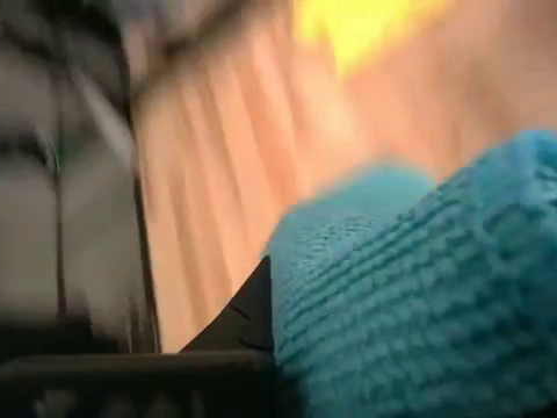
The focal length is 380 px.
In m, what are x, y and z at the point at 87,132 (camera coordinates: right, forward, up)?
(-0.409, 0.786, 0.163)

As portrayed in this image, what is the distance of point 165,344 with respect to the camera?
52.1cm

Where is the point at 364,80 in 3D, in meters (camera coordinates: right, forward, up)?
(0.103, 0.460, 0.154)

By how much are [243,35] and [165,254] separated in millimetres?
368

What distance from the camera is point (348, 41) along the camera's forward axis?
481mm

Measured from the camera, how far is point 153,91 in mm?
694

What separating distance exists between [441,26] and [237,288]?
38.7cm

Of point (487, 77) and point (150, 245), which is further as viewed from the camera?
point (150, 245)

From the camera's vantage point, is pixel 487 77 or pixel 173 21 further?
pixel 173 21

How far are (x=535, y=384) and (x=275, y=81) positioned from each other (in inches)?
21.20

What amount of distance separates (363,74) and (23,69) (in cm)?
62.3

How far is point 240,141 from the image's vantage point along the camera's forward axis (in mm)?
545

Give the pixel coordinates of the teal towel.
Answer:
[434, 292]

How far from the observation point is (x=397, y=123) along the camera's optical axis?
1.390ft

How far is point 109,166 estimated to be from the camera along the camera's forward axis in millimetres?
715

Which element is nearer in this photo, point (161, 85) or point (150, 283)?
point (150, 283)

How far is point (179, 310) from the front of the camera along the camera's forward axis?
20.64 inches

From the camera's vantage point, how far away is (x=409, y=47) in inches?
17.34
